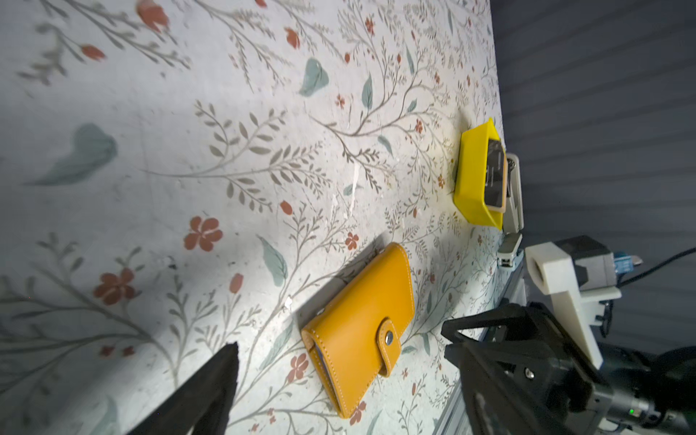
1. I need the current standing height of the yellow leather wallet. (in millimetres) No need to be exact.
22
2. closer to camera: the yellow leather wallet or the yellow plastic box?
yellow leather wallet
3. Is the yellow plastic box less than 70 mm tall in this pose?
yep
